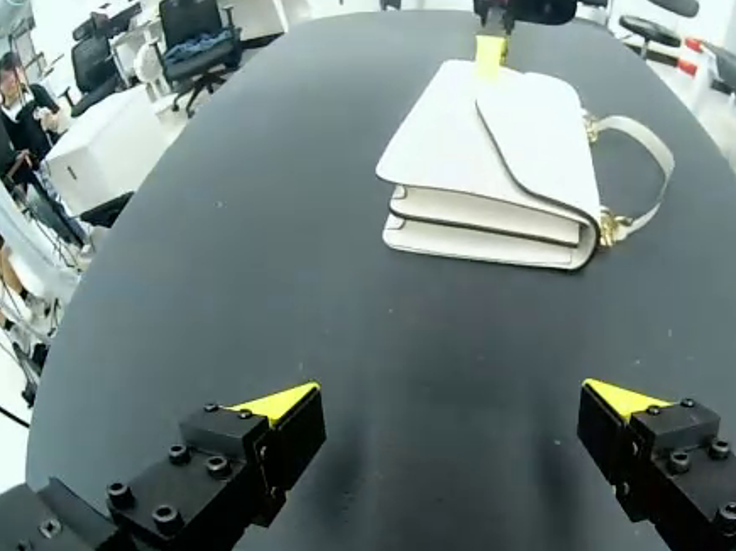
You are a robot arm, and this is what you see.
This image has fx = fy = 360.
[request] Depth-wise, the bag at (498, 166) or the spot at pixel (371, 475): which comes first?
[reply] spot at pixel (371, 475)
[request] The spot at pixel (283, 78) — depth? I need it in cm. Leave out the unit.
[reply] 44.2
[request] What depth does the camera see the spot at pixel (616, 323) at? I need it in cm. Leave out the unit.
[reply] 17.6
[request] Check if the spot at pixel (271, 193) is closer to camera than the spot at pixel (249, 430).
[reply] no
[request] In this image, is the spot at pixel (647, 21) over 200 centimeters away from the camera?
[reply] no
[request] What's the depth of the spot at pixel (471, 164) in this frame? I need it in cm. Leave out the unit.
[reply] 18.9
